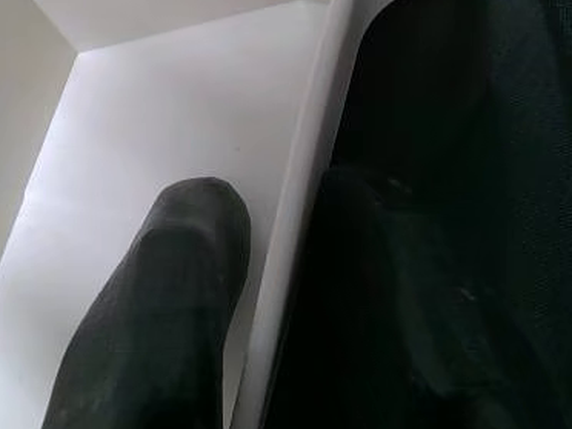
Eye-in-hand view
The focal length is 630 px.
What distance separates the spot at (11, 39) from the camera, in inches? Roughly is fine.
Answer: 5 in
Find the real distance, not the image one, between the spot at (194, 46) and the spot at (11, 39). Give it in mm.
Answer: 37 mm
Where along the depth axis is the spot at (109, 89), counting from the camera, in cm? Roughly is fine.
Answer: 13 cm
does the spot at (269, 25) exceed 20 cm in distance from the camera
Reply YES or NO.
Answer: NO
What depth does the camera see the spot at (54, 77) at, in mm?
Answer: 127 mm
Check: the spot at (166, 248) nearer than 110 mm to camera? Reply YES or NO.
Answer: YES
